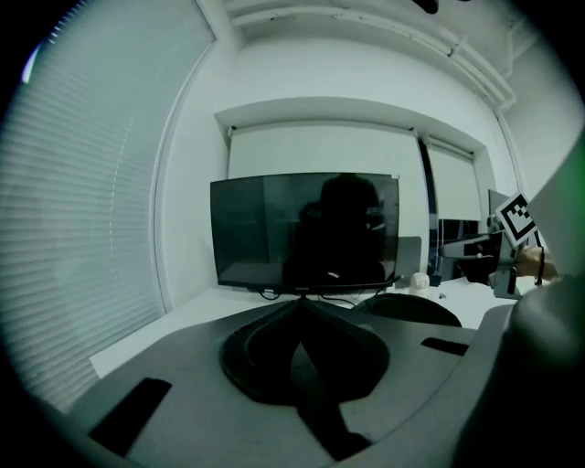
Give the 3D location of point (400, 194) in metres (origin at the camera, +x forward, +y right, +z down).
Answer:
(0.695, 0.637, -0.239)

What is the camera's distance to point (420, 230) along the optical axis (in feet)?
2.265

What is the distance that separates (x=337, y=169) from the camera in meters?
0.719

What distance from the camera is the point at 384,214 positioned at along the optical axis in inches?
14.70

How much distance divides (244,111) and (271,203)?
0.716 meters

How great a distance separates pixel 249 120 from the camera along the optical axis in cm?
70.9

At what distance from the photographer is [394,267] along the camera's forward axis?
39.1 centimetres

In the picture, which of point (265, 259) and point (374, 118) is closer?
point (265, 259)

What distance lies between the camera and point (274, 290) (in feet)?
1.450

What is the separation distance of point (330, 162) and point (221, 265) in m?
0.746

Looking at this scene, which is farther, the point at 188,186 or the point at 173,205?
the point at 188,186

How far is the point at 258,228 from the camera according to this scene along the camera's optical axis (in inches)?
16.31

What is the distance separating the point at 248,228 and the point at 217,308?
356 mm

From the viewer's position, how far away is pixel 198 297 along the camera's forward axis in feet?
1.760

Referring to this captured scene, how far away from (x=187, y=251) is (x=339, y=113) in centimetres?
112.3

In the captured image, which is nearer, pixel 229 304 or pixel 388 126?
pixel 229 304

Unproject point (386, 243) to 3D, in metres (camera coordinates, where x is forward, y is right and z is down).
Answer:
(0.384, 0.284, 0.031)
